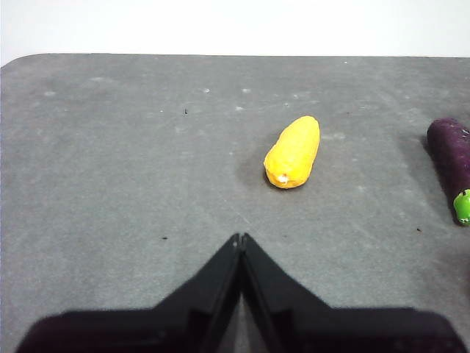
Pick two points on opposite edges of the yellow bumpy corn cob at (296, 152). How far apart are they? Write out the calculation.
Actual span ≈ 4.5 cm
Edge pixels: (273, 145), (314, 158)
Apparent span = √((314 - 273)² + (158 - 145)²) = 43 px
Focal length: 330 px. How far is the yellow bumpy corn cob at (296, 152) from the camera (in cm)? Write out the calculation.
Distance = focal length · actual span / apparent span = 330 · 4.5 / 43 = 34.5 cm
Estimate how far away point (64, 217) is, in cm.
29.8
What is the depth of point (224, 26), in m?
0.670
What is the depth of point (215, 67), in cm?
64.3
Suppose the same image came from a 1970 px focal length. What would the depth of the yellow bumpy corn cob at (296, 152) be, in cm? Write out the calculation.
Distance = focal length · actual span / apparent span = 1970 · 4.5 / 43 = 206.2 cm
